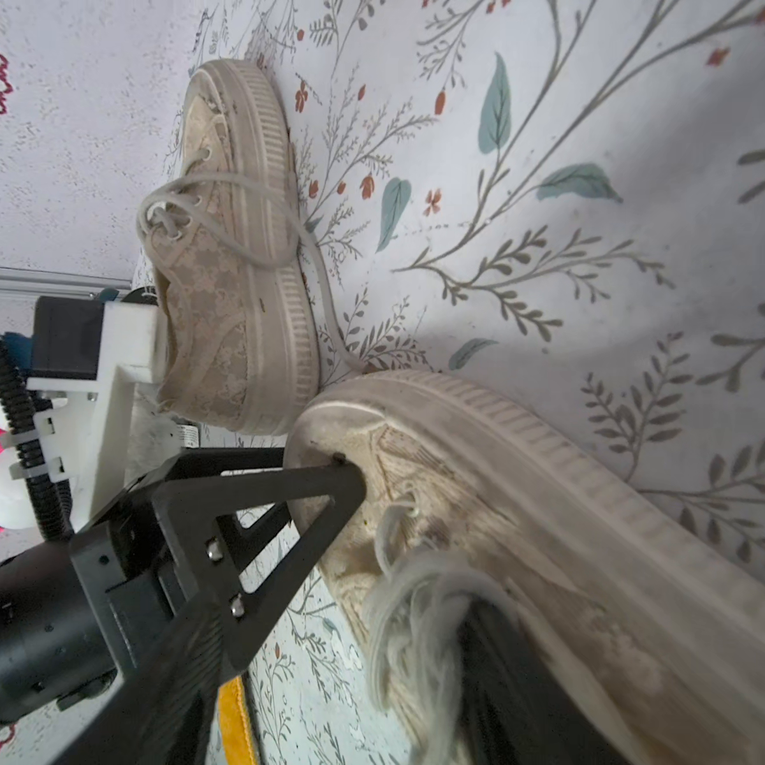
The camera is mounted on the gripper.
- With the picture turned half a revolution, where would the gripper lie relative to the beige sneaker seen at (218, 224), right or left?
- Left
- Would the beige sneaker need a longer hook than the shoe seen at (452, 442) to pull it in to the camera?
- Yes
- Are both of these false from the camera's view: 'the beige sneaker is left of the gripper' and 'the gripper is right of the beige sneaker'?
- No
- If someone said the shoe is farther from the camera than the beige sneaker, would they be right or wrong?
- Wrong
